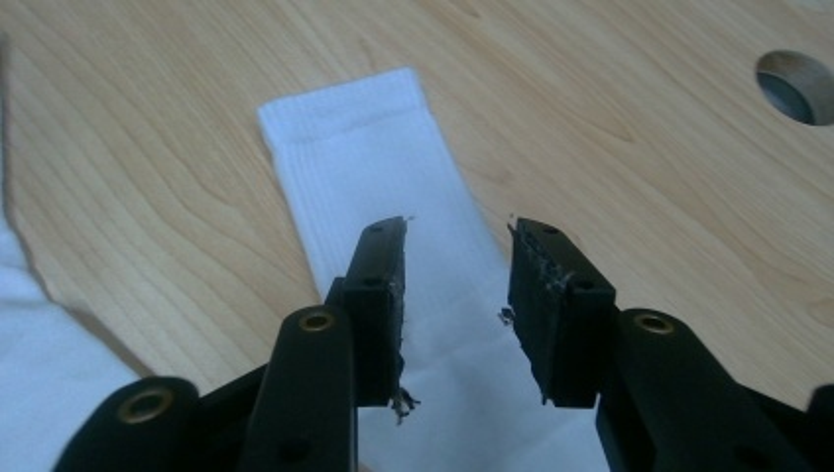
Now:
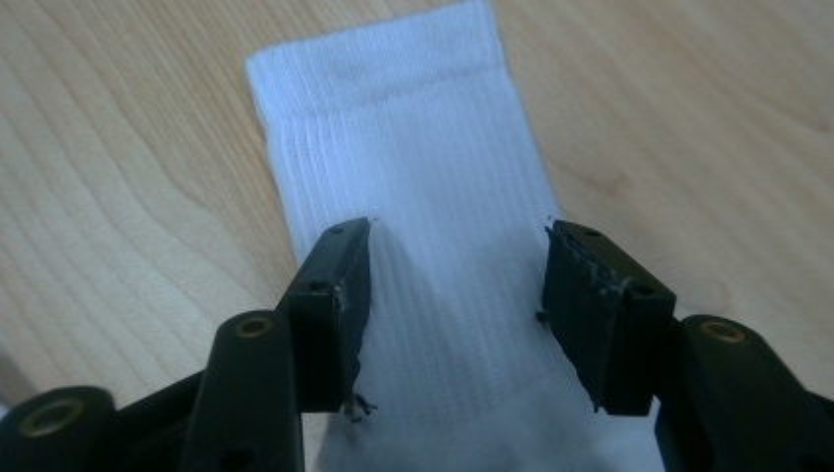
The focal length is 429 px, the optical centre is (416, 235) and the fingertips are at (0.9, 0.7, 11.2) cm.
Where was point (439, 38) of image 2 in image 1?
[383, 91]
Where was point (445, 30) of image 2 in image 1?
[386, 86]
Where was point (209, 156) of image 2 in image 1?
[229, 171]
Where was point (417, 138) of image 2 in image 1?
[374, 153]
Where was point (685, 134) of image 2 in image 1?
[546, 146]
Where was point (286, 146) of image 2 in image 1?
[287, 162]
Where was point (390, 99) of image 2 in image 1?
[354, 129]
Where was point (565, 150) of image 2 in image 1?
[470, 158]
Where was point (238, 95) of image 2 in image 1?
[248, 131]
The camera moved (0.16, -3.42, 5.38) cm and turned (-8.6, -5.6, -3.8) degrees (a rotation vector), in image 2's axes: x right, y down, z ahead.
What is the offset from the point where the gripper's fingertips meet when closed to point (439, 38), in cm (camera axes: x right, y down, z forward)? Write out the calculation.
In image 1: (383, 91)
Lens distortion: small
With the camera's turn undone = (383, 91) rotated by (8.6, 5.6, 3.8) degrees = (437, 15)
Shift in y = 15 - 38 = -23 px
Pixels from centre = 15 - 235 = -220 px
Depth = (focal length * move down - pixels from centre * move ahead) / shift = (429 * (-3.42) - (-220) * 5.38) / (-23) = (-1467.18 - (-1183.6)) / (-23) = -283.58 / (-23) = 12.3 cm
Right of the camera = (x - centre x) * depth / focal length = (439 - 416) * 12.3 / 429 = 0.7 cm
Down from the camera = (y - centre y) * depth / focal length = (38 - 235) * 12.3 / 429 = -5.6 cm
Offset = (right, down, depth) - fingertips = (0.7, -5.6, 12.3) - (0.9, 0.7, 11.2) = (-0.2, -6.3, 1.1) cm
Between the fingers? no
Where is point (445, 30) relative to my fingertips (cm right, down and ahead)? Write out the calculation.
In image 1: (386, 86)
Lens distortion: small
With the camera's turn undone = (386, 86) rotated by (8.6, 5.6, 3.8) degrees = (440, 9)
Shift in y = 9 - 30 = -21 px
Pixels from centre = 9 - 235 = -226 px
Depth = (focal length * move down - pixels from centre * move ahead) / shift = (429 * (-3.42) - (-226) * 5.38) / (-21) = (-1467.18 - (-1215.88)) / (-21) = -251.3 / (-21) = 12.0 cm
Right of the camera = (x - centre x) * depth / focal length = (445 - 416) * 12.0 / 429 = 0.8 cm
Down from the camera = (y - centre y) * depth / focal length = (30 - 235) * 12.0 / 429 = -5.7 cm
Offset = (right, down, depth) - fingertips = (0.8, -5.7, 12.0) - (0.9, 0.7, 11.2) = (-0.1, -6.4, 0.8) cm
Between the fingers? no
